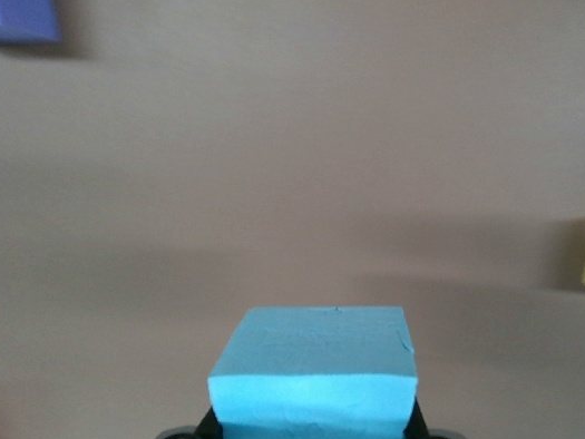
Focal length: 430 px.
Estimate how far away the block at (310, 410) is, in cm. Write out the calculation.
Real span ≈ 5.9 cm
Edges: (215, 410), (411, 410)
Span in the image = 411 − 215 = 196 px
Depth = focal length × real span ÷ span in the image = 430 × 5.9 ÷ 196 = 12.9 cm
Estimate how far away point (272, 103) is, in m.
0.34
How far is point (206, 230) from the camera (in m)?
0.37
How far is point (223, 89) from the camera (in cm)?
33.5
